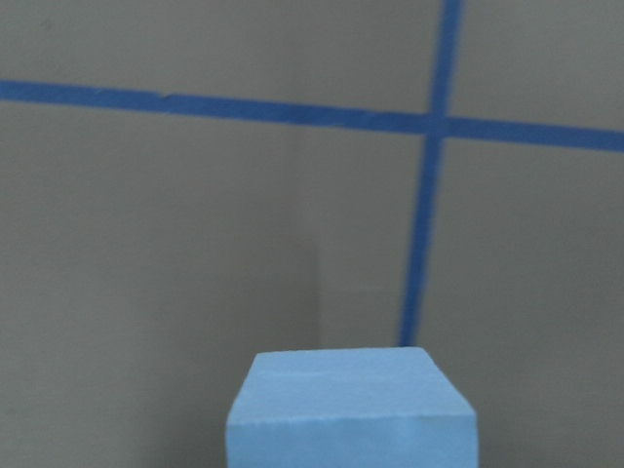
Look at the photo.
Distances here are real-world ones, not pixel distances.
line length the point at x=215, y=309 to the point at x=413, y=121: 13.4 centimetres
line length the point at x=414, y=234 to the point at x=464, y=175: 3.7 centimetres
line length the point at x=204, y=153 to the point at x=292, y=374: 12.3 centimetres
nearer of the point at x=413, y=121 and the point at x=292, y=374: the point at x=292, y=374
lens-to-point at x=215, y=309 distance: 22.6 centimetres
